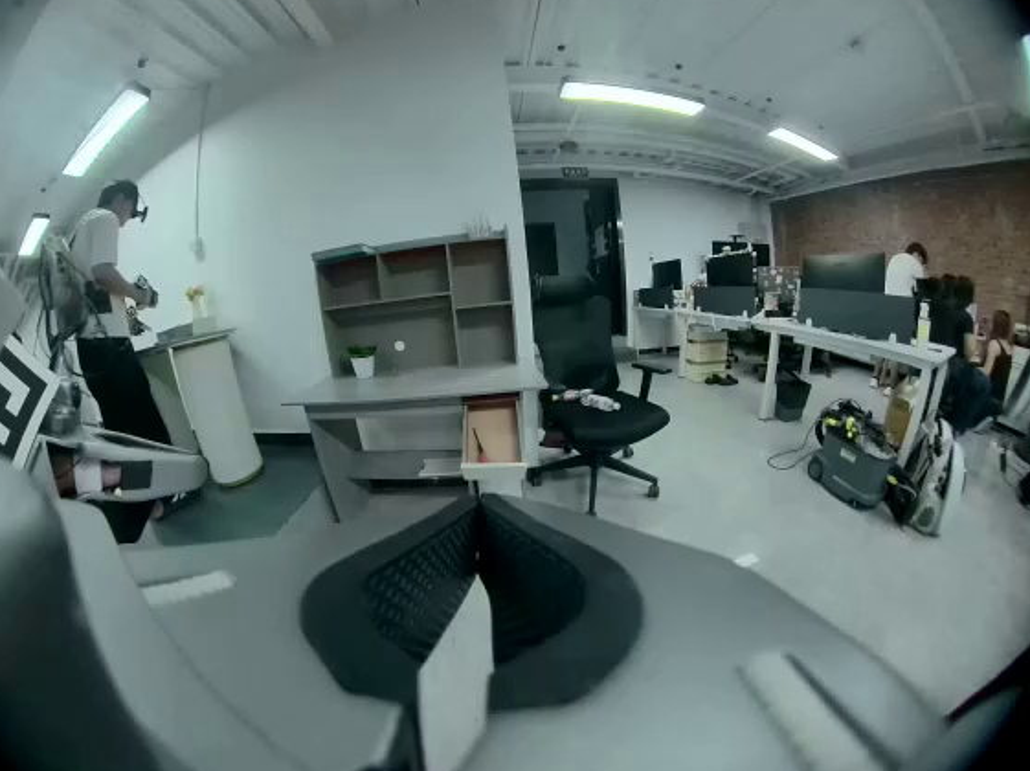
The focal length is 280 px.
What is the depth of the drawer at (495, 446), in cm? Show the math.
Actual size ≈ 19.5 cm
Opposite edges: (463, 446), (520, 446)
Size in pixels = 520 − 463 = 57 px
Distance = focal length × actual size / size in pixels = 280 × 19.5 / 57 = 95.8 cm
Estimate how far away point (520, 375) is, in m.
1.089
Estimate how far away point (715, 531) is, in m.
0.911
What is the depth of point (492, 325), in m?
1.338
